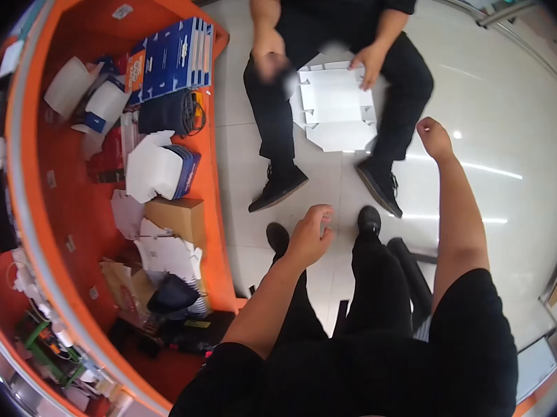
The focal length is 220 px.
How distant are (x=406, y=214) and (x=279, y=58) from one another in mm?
797

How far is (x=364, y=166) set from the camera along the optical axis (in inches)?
31.31

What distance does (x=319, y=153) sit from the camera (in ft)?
2.854

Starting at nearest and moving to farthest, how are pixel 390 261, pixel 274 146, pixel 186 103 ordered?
pixel 390 261 < pixel 186 103 < pixel 274 146

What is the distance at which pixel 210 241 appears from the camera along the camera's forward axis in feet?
2.979

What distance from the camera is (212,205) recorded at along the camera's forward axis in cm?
84.3

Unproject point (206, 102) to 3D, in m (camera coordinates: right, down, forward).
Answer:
(-0.272, -0.399, 0.702)

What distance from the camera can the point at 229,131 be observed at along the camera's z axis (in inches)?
35.97

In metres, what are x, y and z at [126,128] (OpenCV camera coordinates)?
(-0.635, -0.337, 0.686)

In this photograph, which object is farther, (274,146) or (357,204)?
(357,204)

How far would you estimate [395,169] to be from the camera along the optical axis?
31.08 inches

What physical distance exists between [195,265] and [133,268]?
385 millimetres

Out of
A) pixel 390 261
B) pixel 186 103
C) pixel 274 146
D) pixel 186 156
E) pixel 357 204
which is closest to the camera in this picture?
pixel 390 261

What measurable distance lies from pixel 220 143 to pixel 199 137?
20.5cm

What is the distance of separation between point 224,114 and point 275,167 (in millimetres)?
356

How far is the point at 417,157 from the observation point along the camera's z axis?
2.524 ft

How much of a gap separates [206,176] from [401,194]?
2.665 ft

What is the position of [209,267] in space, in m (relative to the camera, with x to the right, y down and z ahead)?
(-0.330, 0.275, 0.957)

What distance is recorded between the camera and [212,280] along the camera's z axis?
977 mm

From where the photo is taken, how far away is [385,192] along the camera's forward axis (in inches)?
31.14

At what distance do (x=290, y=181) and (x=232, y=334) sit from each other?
0.662 metres
